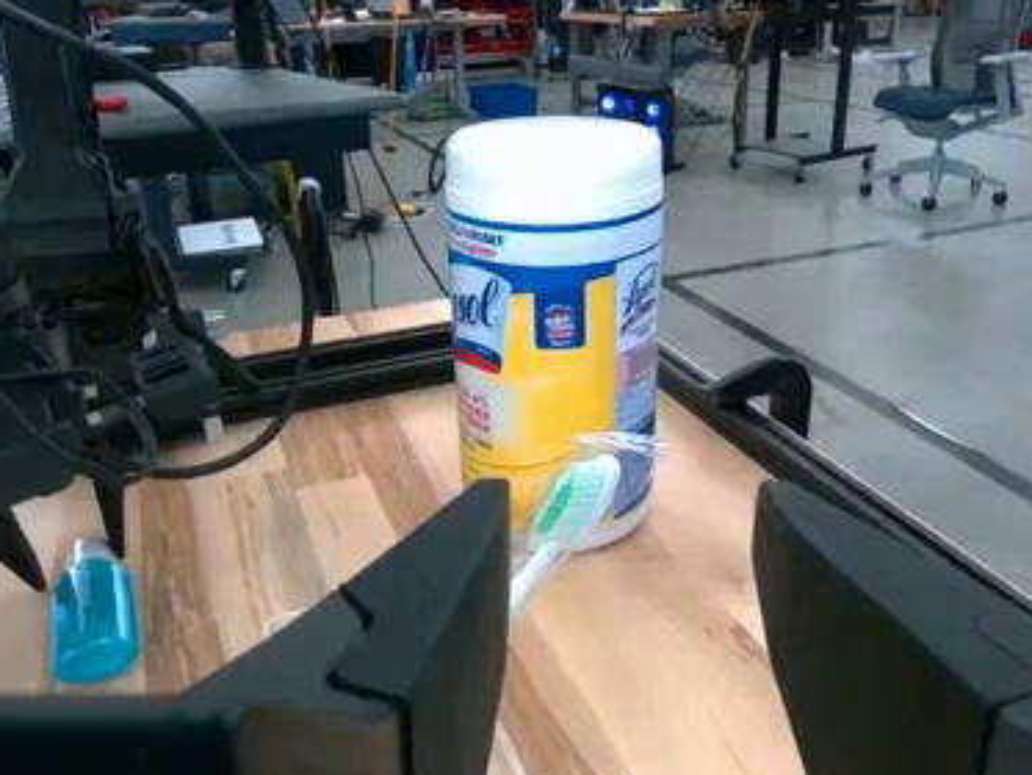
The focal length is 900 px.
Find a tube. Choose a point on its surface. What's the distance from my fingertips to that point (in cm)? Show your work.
Where the fingertips would meet: at (634, 515), depth ~ 10.9 cm
Tube: at (92, 610), depth ~ 40.8 cm
Ahead = object depth - fingertip depth = 40.8 - 10.9 = 29.9 cm
Right of the fingertips ~ -21.8 cm
Down from the fingertips ~ 9.5 cm
Straight-line distance = sqrt(ahead**2 + right**2 + down**2) = sqrt(29.9**2 + (-21.8)**2 + 9.5**2) = 38.2 cm
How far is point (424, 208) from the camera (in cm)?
409.3
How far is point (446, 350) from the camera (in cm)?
69.7
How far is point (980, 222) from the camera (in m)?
4.17
